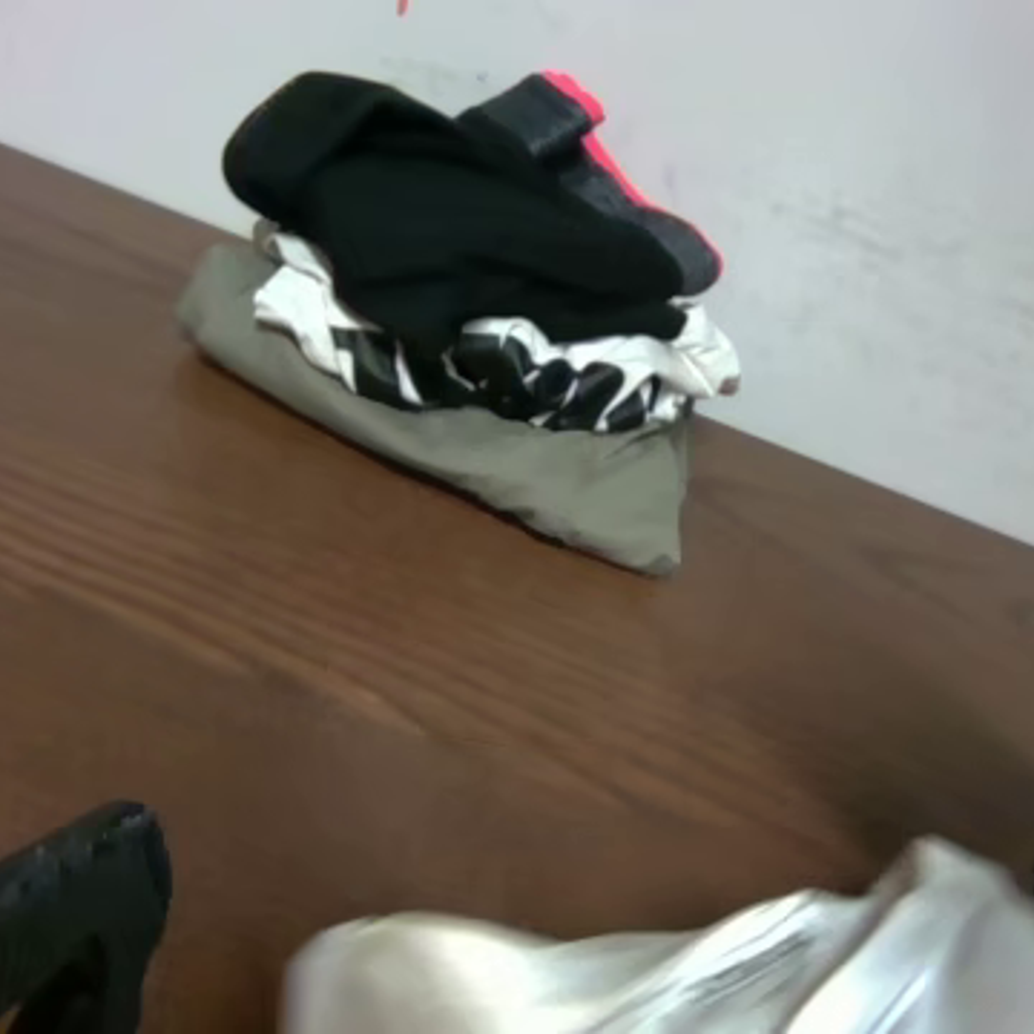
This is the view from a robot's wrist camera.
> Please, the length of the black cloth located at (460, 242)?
approx. 19.3 cm
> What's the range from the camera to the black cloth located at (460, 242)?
approx. 41.9 cm
